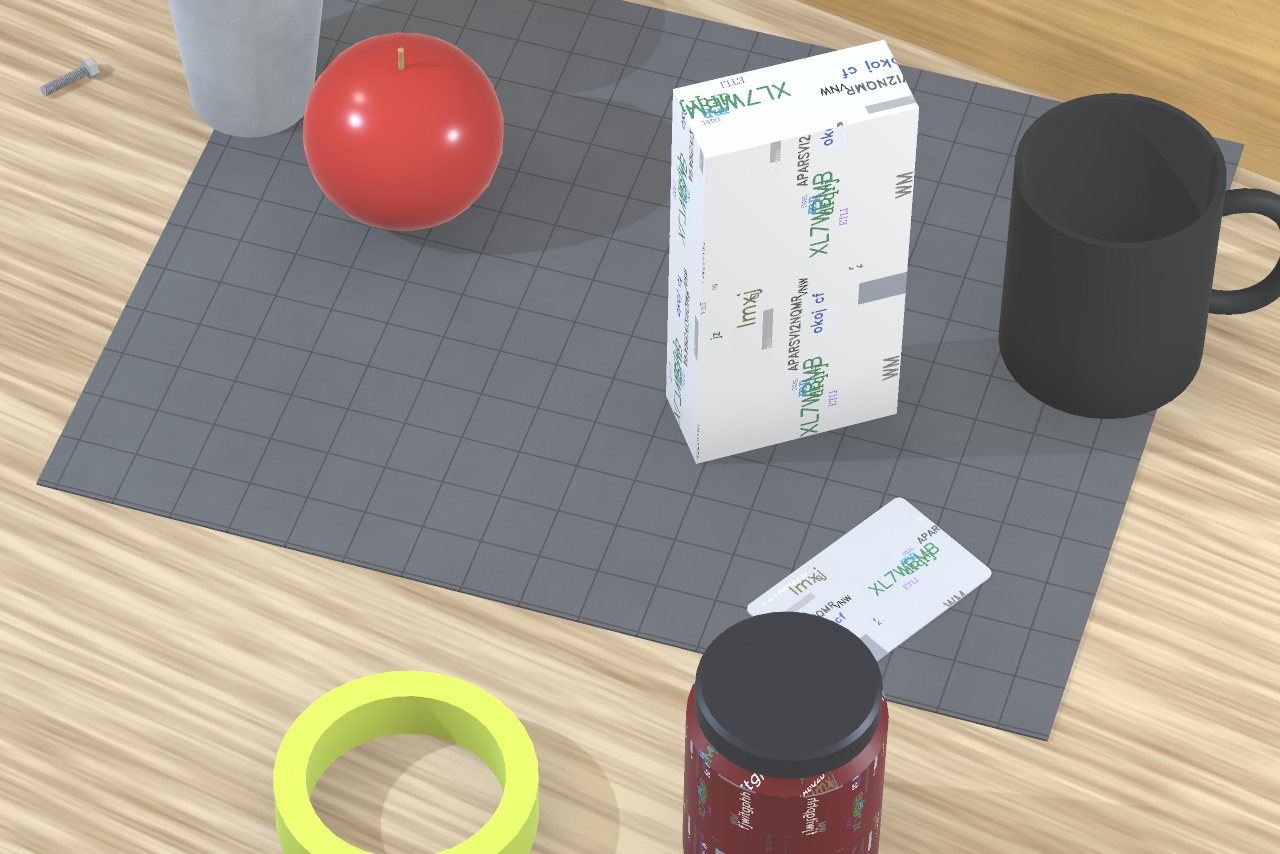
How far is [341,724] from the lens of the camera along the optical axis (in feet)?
6.744

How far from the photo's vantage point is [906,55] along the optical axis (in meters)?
2.316

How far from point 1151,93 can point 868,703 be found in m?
0.809

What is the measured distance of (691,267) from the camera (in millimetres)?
2090

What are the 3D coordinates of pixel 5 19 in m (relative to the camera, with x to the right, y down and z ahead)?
(-0.275, -0.176, 2.324)

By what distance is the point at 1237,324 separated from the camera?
2218 mm

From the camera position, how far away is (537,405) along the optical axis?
7.164 feet

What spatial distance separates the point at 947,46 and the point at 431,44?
58.9 centimetres

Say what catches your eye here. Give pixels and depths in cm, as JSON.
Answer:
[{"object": "jar", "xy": [785, 741], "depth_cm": 194.5}]

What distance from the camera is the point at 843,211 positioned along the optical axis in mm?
2076

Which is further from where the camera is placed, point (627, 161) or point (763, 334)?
point (627, 161)

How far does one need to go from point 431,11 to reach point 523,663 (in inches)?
14.11

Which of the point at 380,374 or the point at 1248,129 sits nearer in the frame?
the point at 380,374

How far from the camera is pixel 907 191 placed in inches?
81.86

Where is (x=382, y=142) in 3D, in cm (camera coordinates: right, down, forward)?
(-10.5, -11.6, 218.9)

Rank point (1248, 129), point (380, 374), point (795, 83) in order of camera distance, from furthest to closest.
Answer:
point (1248, 129), point (380, 374), point (795, 83)

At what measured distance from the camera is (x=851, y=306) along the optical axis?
2.121 m

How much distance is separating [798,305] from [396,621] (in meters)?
0.201
